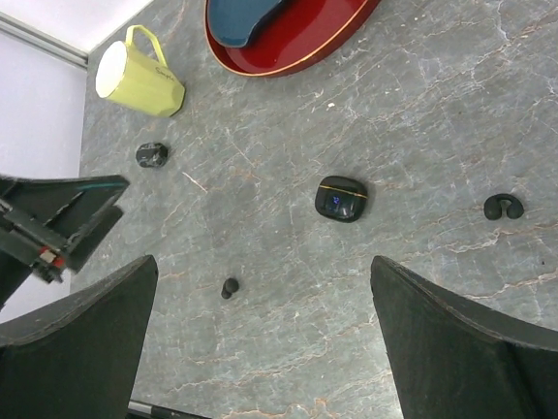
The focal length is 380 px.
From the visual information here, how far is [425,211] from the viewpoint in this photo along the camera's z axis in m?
0.346

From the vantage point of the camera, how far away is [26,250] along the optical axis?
11.05 inches

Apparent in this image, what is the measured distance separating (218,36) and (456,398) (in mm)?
527

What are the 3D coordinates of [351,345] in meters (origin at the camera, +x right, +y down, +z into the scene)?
(0.070, 0.132, 0.367)

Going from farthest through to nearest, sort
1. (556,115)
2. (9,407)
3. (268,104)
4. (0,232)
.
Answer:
1. (268,104)
2. (556,115)
3. (0,232)
4. (9,407)

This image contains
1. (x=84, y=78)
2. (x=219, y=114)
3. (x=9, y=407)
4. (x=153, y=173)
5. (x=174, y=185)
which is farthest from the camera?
(x=84, y=78)

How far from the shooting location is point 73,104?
881mm

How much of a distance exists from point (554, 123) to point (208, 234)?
0.391m

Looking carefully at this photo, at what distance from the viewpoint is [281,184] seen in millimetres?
451

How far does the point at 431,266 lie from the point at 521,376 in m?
0.289

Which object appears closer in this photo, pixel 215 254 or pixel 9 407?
pixel 9 407

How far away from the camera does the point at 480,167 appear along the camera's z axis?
1.065ft

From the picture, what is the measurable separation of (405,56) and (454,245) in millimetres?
194

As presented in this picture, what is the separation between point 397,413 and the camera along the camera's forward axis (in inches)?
13.06

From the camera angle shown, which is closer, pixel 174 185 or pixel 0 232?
pixel 0 232

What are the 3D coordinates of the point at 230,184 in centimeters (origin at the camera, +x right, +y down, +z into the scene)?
(-6.5, -3.3, 50.4)

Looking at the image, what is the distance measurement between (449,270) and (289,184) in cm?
19.6

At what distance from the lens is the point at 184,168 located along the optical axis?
56.8cm

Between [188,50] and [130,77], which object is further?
[188,50]

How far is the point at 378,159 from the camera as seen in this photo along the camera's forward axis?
382mm

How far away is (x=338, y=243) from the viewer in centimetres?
39.3

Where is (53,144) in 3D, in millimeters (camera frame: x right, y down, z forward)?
(-506, -147, 830)

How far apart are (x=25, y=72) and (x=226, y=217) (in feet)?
2.141
